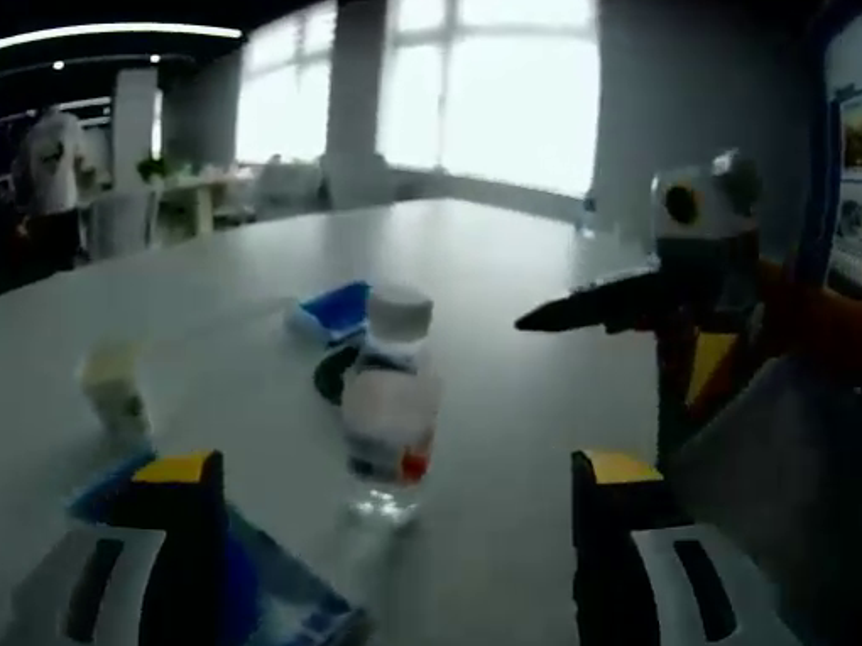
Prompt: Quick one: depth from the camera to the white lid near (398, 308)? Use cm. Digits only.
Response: 16.6

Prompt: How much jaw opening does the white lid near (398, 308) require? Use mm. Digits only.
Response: 31

